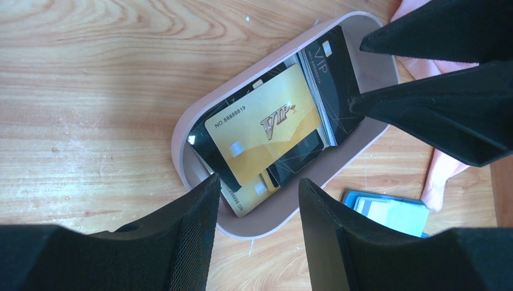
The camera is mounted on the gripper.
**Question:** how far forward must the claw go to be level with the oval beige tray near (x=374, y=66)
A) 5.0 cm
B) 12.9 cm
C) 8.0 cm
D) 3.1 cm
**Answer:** B

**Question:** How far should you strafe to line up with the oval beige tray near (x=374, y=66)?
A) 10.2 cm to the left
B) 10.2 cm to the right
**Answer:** B

